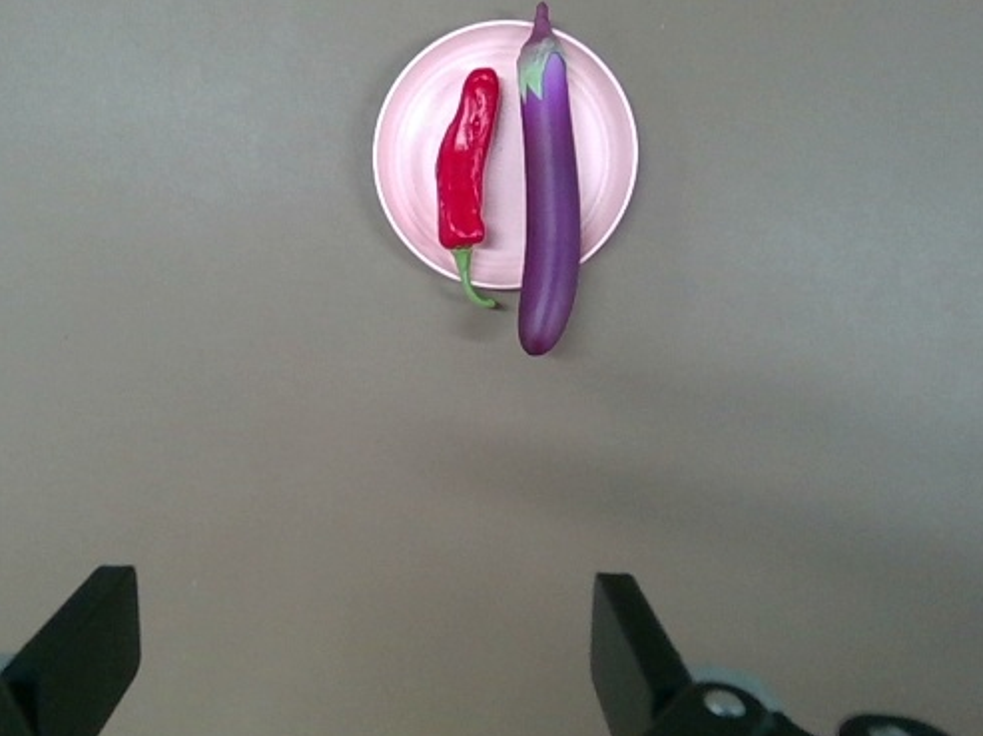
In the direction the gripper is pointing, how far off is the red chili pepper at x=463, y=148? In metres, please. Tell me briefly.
About 0.419 m, forward only.

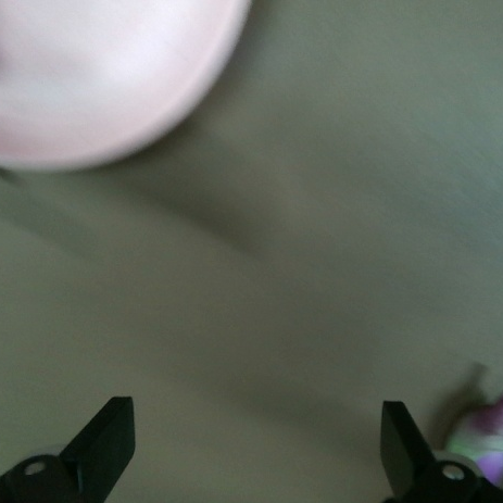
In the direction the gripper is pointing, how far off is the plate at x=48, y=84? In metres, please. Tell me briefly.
About 0.037 m, forward only.

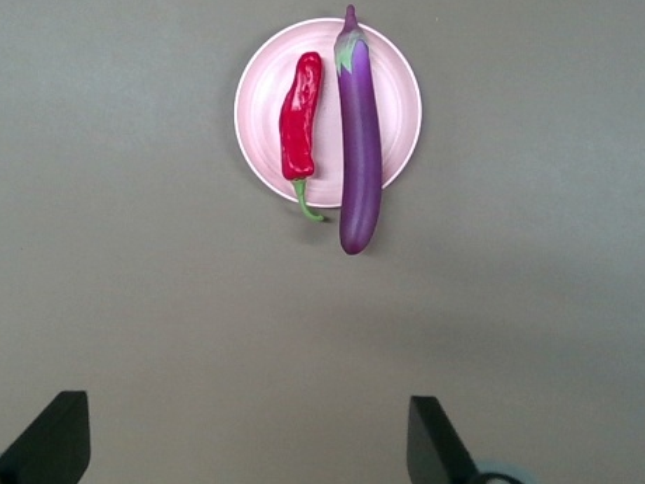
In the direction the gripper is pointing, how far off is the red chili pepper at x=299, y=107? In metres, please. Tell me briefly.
About 0.415 m, forward only.

